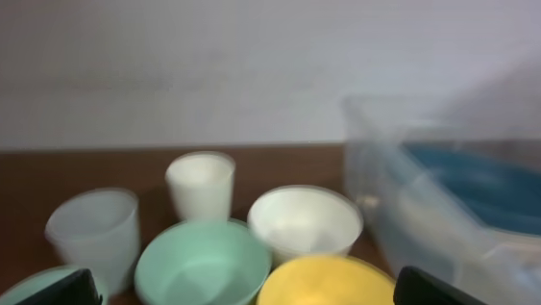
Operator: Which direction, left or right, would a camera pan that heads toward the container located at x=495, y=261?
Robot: Right
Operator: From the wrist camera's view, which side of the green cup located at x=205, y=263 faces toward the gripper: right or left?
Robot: Right
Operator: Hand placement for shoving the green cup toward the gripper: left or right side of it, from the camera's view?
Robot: Left
